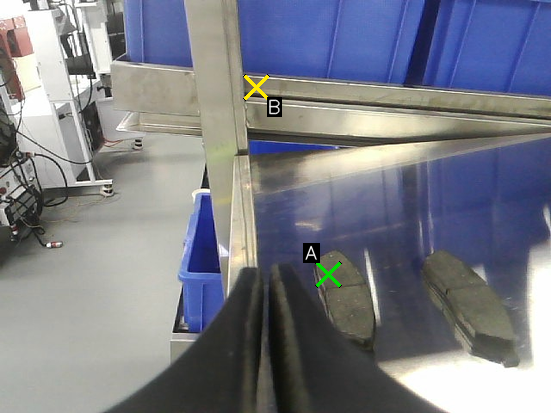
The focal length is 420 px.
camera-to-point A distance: 343 mm
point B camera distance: 630 mm
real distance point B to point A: 366 mm
